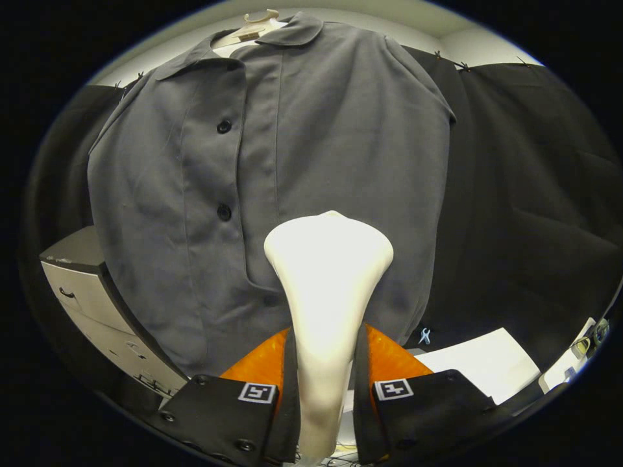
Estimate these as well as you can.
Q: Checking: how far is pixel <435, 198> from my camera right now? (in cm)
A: Around 16.3 centimeters.
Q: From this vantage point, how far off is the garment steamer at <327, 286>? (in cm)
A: I'd estimate 13.4 centimeters.
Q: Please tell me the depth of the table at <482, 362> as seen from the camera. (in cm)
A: About 33.7 centimeters from the camera.
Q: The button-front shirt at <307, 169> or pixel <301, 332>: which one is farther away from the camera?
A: That's the button-front shirt at <307, 169>.
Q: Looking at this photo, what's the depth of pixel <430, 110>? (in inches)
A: Maybe 5.7 inches.
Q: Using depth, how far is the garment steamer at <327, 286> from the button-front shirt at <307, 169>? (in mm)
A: 121 millimeters or so.
